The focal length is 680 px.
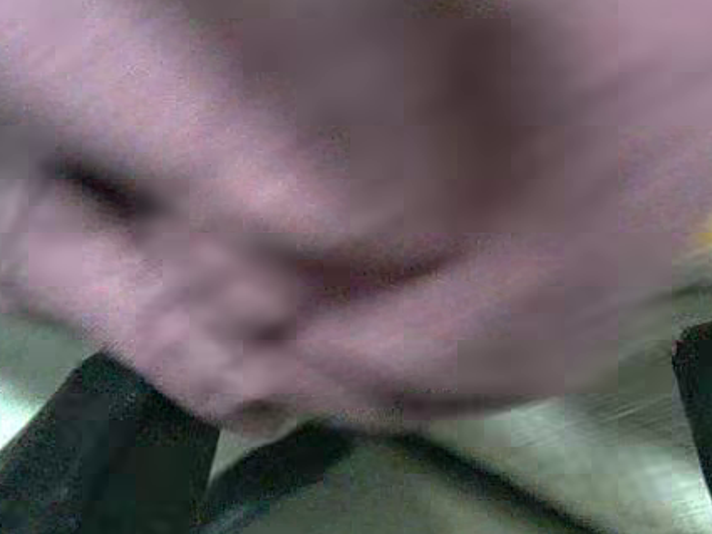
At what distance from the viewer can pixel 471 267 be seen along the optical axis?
63mm

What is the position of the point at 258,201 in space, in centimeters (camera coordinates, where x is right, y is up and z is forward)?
(-0.9, 0.6, 6.2)

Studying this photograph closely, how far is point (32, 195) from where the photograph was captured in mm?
68

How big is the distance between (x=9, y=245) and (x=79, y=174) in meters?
0.01

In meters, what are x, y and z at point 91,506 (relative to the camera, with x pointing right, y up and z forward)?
(-0.023, -0.021, 0.061)

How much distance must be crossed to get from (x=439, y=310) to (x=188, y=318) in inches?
1.01

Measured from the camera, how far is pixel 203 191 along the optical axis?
63mm

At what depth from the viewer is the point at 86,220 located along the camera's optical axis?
2.72 inches

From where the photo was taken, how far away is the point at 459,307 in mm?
61

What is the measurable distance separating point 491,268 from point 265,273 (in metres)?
0.02

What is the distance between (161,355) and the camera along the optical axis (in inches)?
2.80

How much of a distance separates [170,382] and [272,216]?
0.02m

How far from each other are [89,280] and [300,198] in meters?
0.02

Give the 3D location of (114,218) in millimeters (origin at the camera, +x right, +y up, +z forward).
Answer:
(-23, 5, 69)

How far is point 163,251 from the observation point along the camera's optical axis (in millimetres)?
68

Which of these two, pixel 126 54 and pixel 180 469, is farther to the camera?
pixel 180 469

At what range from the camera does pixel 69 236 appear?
70mm

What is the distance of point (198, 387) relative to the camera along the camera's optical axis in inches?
2.85
